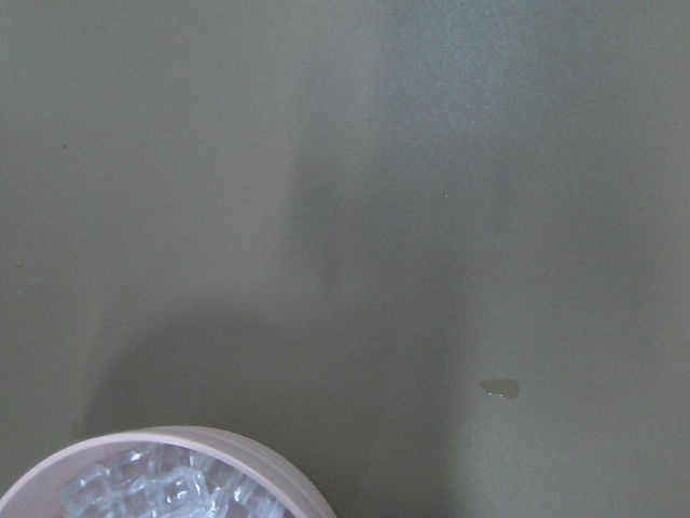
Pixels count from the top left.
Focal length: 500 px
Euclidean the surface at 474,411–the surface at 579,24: 23.2 cm
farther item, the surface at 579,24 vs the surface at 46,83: the surface at 46,83
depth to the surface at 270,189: 31.8 cm
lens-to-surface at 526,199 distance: 28.9 cm
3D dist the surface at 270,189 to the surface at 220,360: 11.4 cm
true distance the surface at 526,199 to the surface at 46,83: 33.3 cm
